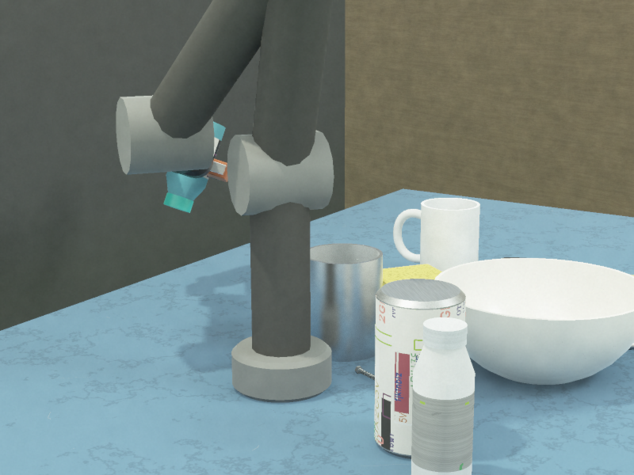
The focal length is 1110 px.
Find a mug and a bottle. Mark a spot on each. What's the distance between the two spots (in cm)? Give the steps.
Mug: at (345, 298), depth ≈ 100.1 cm
Bottle: at (443, 401), depth ≈ 75.1 cm
Gap across the image ≈ 8.2 cm
Depth gap = 100.1 − 75.1 = 25.0 cm
Distance = √(gap across the image² + depth gap²) = √(8.2² + 25.0²) = 26.3 cm
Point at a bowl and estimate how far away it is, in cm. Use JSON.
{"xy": [545, 298], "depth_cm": 106.6}
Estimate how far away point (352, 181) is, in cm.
508.0
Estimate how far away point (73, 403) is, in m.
0.923
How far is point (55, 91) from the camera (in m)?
1.280
